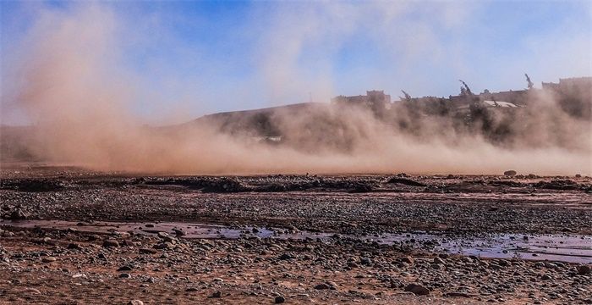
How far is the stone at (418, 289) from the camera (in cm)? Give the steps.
Opposite edges: (406, 286), (429, 293)
Actual span ≈ 34.6 cm
Span in the image = √((429 − 406)² + (293 − 286)²) = 24 px
Focal length ≈ 630 px
Distance = focal length × actual span ÷ span in the image = 630 × 34.6 ÷ 24 = 908.2 cm
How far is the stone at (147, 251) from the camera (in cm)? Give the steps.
Opposite edges: (138, 250), (157, 252)
Actual span ≈ 38.4 cm
Span in the image = √((157 − 138)² + (252 − 250)²) = 19 px
Distance = focal length × actual span ÷ span in the image = 630 × 38.4 ÷ 19 = 1273.3 cm
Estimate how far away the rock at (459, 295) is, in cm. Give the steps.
Opposite edges: (443, 294), (471, 296)
Actual span ≈ 38.4 cm
Span in the image = √((471 − 443)² + (296 − 294)²) = 28 px
Distance = focal length × actual span ÷ span in the image = 630 × 38.4 ÷ 28 = 864.0 cm
